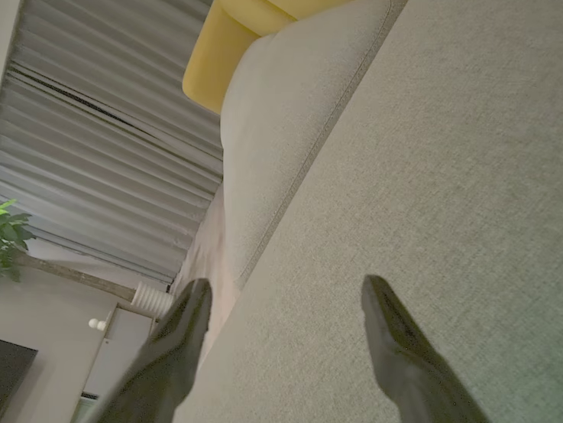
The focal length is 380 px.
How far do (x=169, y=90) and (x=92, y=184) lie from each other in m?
1.203

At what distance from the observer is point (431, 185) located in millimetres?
212

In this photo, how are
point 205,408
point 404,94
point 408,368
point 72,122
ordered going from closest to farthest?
point 408,368 → point 404,94 → point 205,408 → point 72,122

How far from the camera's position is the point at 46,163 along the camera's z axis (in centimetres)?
364.2

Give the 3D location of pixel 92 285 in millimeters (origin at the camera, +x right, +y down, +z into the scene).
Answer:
(-1739, 679, 3389)

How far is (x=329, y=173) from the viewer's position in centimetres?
35.5

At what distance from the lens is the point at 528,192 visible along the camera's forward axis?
0.159 m

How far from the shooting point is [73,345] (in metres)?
2.889

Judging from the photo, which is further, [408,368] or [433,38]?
[433,38]

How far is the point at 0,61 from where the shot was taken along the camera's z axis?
327.8cm

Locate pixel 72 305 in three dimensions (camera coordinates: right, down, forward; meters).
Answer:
(-1.859, 0.831, 3.251)

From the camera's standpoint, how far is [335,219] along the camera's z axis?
29.3cm

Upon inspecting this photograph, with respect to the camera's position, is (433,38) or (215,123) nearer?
(433,38)

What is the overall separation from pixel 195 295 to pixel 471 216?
140 mm

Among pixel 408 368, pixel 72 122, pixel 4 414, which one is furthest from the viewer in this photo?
pixel 72 122

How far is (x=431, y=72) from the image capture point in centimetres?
26.9

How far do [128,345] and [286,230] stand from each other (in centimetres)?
279.3

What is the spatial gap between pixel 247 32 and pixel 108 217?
2.363 m

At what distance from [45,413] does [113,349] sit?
568 millimetres

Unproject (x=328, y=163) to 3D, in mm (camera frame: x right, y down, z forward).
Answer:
(45, -46, 374)

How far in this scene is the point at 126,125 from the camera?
3.618 metres

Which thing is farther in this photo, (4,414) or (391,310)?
(4,414)

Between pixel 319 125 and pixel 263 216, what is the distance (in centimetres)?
17.3
